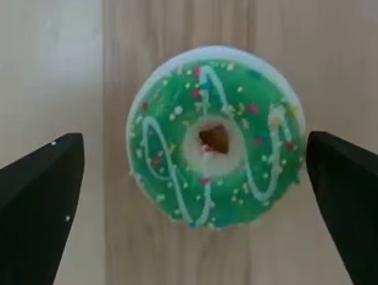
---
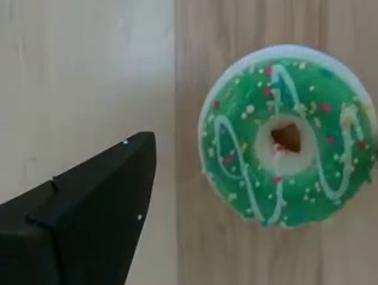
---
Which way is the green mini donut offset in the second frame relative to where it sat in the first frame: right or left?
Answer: right
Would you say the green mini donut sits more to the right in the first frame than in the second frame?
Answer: no
